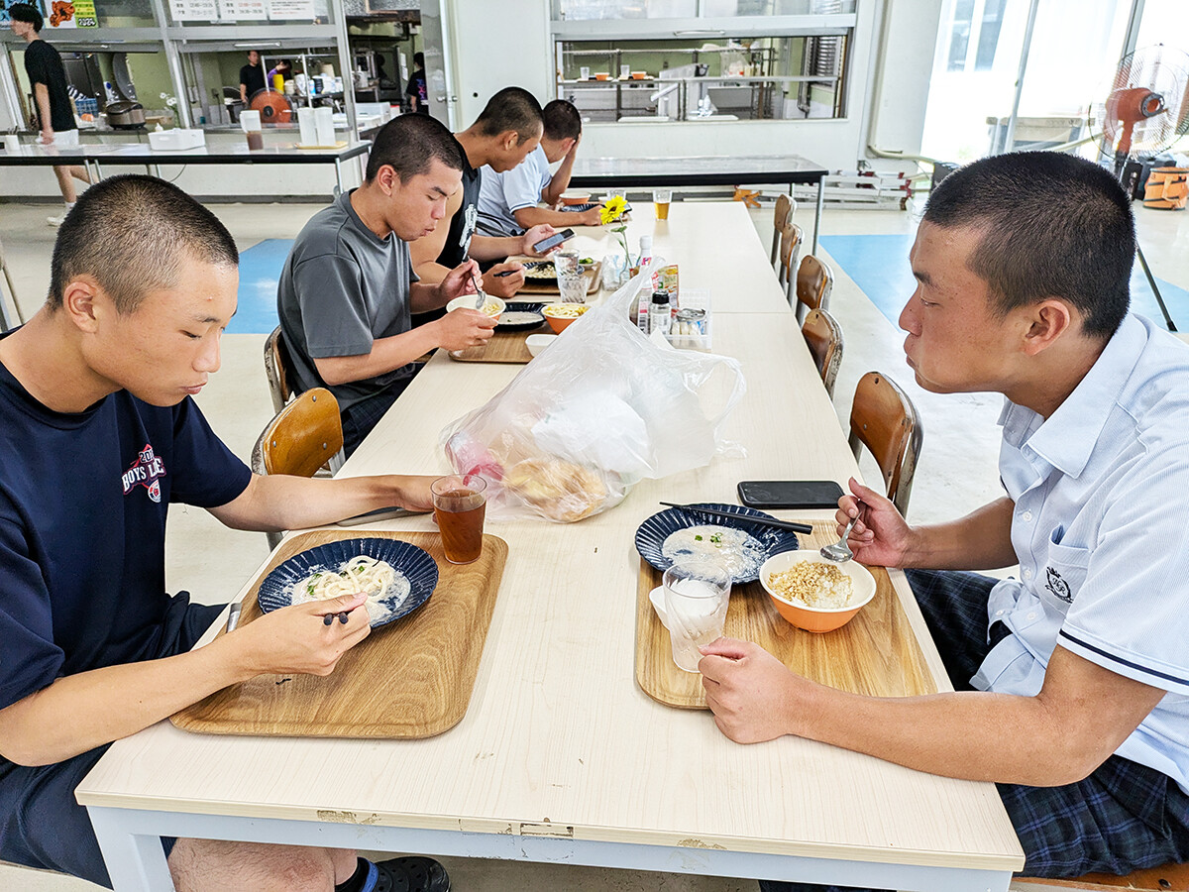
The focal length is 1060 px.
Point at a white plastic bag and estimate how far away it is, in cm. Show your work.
Location: (595, 417)
Endpoints: (458, 472), (733, 361)
Span in pixels = sqrt((733 - 458)^2 + (472 - 361)^2) = 297 px
Real span: about 44.1 cm
Depth = focal length * real span / span in pixels = 1060 * 44.1 / 297 = 157.4 cm
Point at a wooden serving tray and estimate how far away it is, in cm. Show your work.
Location: (377, 667)
Endpoints: (179, 726), (493, 606)
Span in pixels = sqrt((493 - 179)^2 + (726 - 606)^2) = 336 px
Real span: about 37.3 cm
Depth = focal length * real span / span in pixels = 1060 * 37.3 / 336 = 117.7 cm
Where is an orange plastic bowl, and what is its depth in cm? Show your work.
Location: (814, 613)
Endpoints: (760, 581), (868, 602)
Span in pixels = sqrt((868 - 760)^2 + (602 - 581)^2) = 110 px
Real span: about 13.1 cm
Depth = focal length * real span / span in pixels = 1060 * 13.1 / 110 = 126.2 cm
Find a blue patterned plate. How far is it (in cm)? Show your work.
Location: (345, 553)
Endpoints: (264, 577), (435, 570)
Span in pixels = sqrt((435 - 264)^2 + (577 - 570)^2) = 171 px
Real span: about 21.9 cm
Depth = focal length * real span / span in pixels = 1060 * 21.9 / 171 = 135.8 cm
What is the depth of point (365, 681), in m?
1.176
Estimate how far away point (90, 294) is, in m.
1.192
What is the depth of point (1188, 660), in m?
1.038
